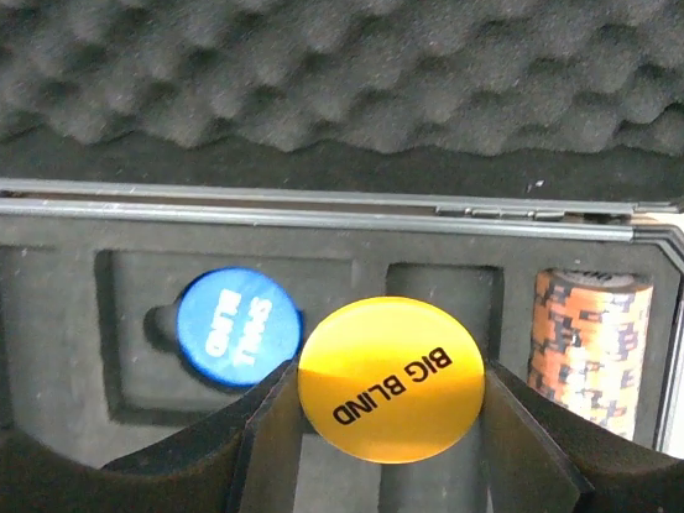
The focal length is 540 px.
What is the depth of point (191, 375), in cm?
20.9
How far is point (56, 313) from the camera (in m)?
0.213
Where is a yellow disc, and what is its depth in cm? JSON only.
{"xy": [390, 373], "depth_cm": 13.3}
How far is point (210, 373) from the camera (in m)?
0.213
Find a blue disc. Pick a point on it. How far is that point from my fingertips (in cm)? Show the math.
Where the fingertips would meet: pixel (393, 367), depth ≈ 14.6 cm
Blue disc: pixel (236, 312), depth ≈ 20.8 cm
Forward = object depth - fingertip depth = 20.8 - 14.6 = 6.2 cm
Right of the fingertips ≈ -6.1 cm
Down from the fingertips ≈ -0.6 cm
Total distance = sqrt(forward^2 + right^2 + down^2) = sqrt(6.2^2 + (-6.1)^2 + (-0.6)^2) = 8.7 cm
